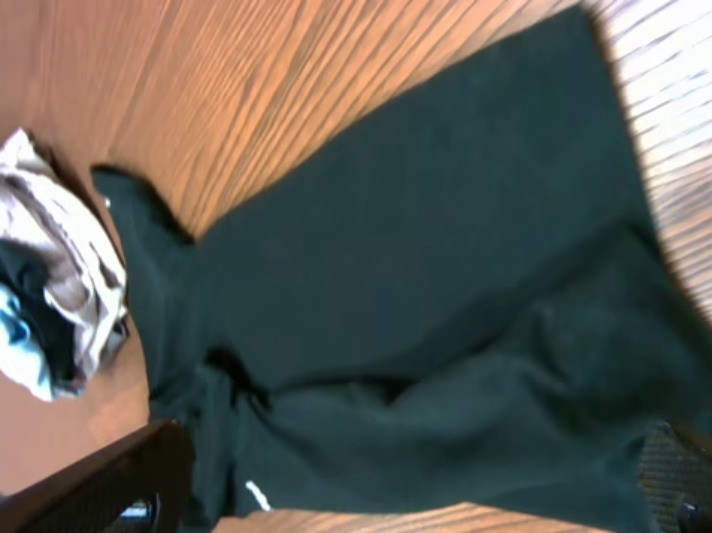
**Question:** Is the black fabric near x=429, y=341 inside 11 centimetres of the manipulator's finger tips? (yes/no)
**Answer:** No.

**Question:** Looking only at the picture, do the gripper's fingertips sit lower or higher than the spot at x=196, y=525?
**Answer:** Higher.

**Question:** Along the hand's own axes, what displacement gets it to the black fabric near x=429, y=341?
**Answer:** Right 0.6 centimetres, down 9.2 centimetres and forward 17.7 centimetres.

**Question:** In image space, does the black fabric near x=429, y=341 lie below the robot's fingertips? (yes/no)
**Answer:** No.

